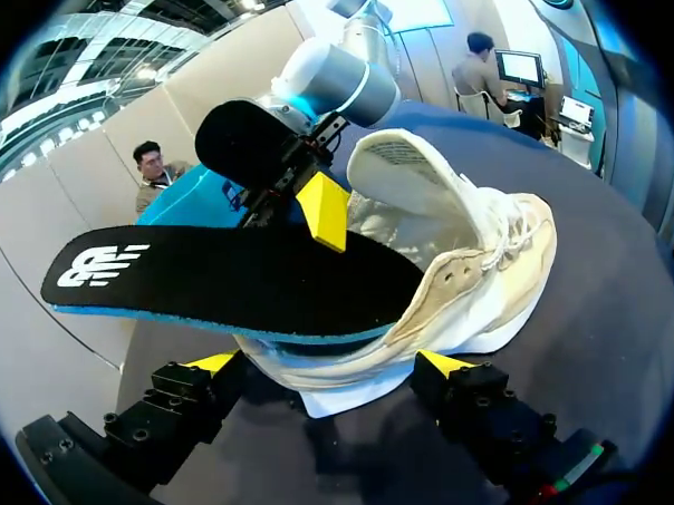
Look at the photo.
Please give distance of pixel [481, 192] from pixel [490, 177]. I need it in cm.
21.4cm
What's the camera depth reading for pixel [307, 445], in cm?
14.2cm
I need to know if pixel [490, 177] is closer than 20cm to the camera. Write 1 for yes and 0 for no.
0
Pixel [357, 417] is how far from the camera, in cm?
15.0cm
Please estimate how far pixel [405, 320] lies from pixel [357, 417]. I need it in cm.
10.7cm
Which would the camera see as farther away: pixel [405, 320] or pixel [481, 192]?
pixel [481, 192]
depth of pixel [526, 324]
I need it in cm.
14.7cm
